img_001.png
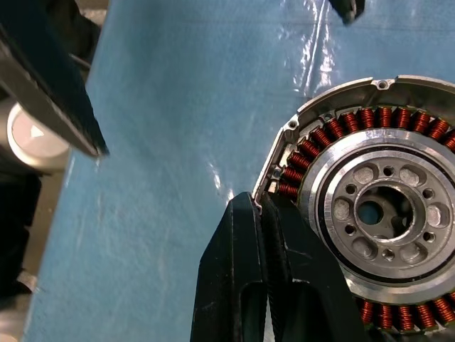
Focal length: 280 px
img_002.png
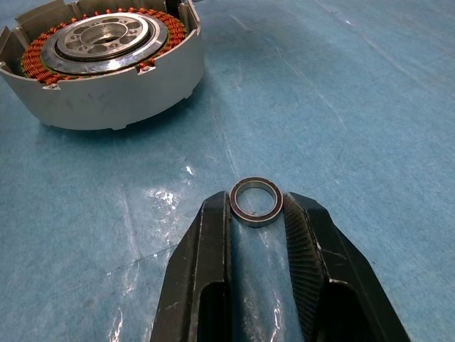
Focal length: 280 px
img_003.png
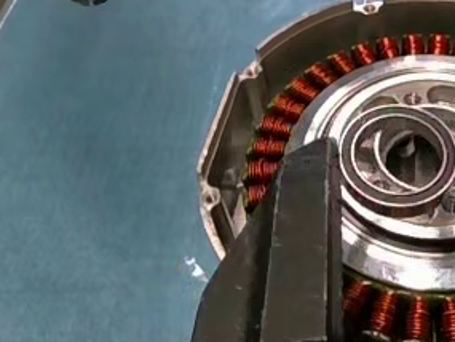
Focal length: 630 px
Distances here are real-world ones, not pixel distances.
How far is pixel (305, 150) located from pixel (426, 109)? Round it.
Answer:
5 cm
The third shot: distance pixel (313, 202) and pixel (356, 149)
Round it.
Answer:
5 cm
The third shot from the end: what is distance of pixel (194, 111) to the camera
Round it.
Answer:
16 cm
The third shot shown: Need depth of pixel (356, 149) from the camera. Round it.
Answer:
13 cm
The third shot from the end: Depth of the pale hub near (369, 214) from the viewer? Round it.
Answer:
11 cm
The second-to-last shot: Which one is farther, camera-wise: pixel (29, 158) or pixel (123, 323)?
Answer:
Pixel (29, 158)
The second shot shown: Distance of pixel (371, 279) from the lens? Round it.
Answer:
6 cm
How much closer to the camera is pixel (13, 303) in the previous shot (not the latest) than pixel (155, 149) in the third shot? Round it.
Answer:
9 cm
